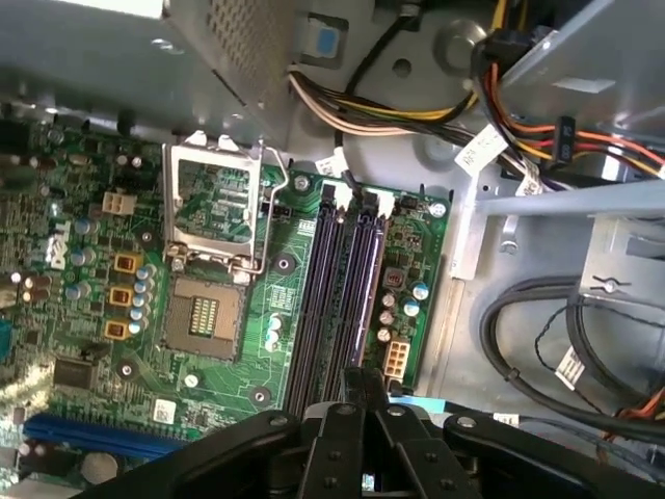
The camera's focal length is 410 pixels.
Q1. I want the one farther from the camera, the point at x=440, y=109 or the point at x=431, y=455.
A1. The point at x=440, y=109.

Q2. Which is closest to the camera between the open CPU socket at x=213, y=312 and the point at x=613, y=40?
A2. The point at x=613, y=40.

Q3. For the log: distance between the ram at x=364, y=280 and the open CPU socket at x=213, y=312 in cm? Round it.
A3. 8 centimetres.

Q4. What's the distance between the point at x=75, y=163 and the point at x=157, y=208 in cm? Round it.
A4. 5 centimetres.

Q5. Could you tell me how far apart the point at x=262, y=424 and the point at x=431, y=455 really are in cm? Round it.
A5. 4 centimetres.

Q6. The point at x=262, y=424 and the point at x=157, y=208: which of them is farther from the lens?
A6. The point at x=157, y=208.

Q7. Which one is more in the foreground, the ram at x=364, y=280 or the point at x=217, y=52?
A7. The point at x=217, y=52.

